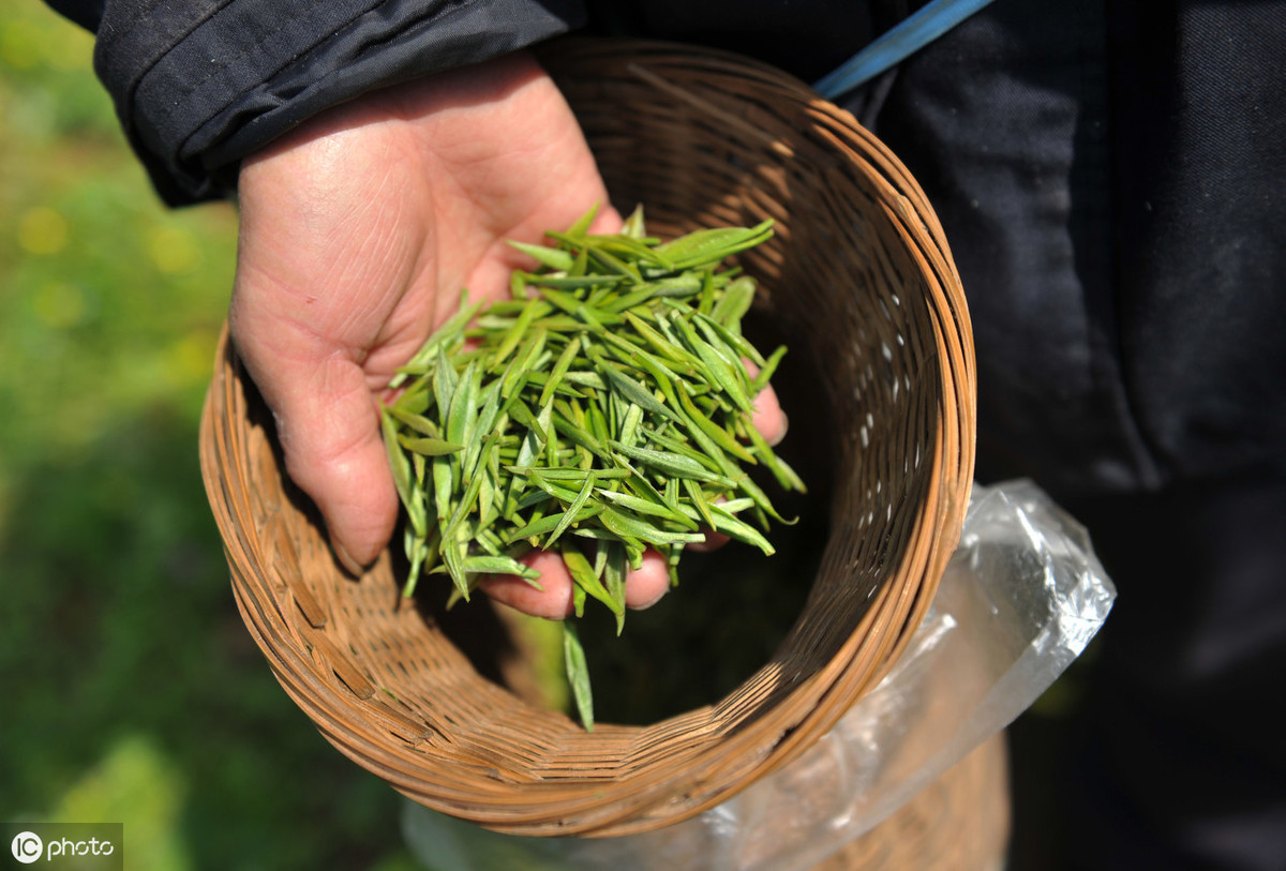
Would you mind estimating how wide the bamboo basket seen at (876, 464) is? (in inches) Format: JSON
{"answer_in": 8.0}
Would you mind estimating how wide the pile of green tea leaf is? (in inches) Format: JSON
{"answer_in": 4.0}
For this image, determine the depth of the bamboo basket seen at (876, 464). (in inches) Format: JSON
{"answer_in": 11.6}
